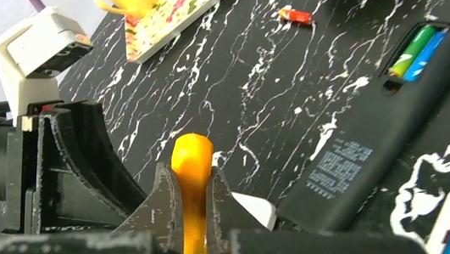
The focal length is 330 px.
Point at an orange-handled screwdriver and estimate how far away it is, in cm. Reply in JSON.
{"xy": [192, 150], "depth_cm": 12.2}
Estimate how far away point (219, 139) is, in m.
0.34
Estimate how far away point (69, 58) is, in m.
0.22
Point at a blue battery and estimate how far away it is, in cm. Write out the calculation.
Position in the image: (429, 55)
Endpoints: (407, 81), (444, 30)
Span in the image = sqrt((444 - 407)^2 + (81 - 30)^2) = 63 px
True span: about 4.5 cm
Distance = focal length * true span / span in the image = 330 * 4.5 / 63 = 23.6 cm
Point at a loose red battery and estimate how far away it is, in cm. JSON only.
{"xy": [295, 15], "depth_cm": 34.9}
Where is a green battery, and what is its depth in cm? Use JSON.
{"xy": [409, 51], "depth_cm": 23.6}
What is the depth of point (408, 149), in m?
0.22
